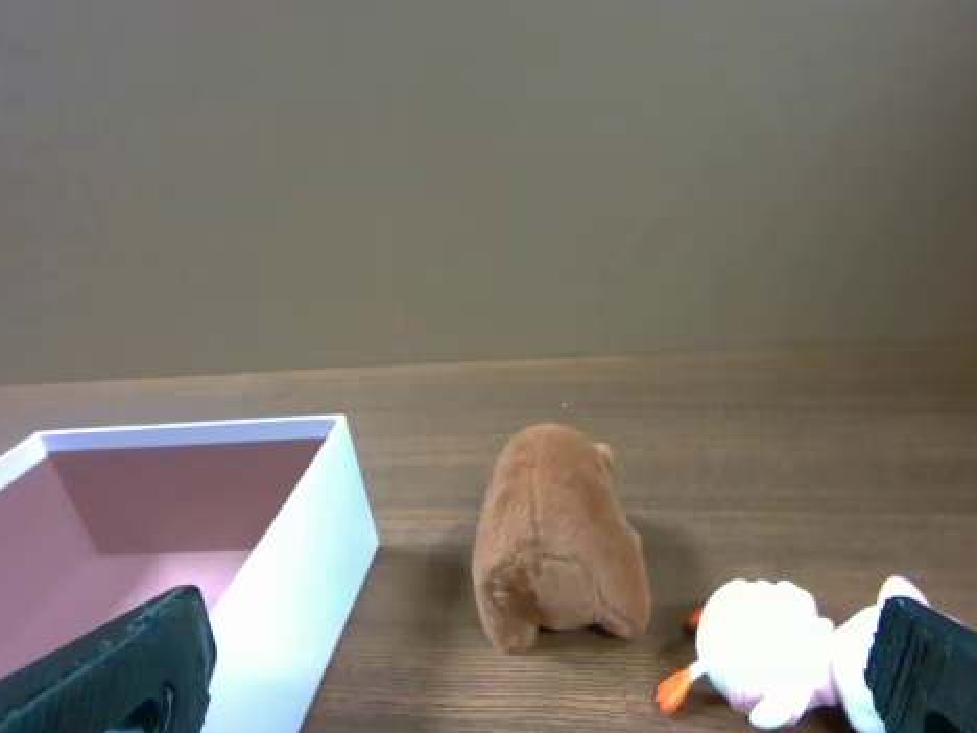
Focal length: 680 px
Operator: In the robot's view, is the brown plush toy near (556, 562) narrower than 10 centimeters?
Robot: Yes
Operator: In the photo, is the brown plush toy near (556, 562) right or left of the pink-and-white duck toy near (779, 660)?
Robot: Left
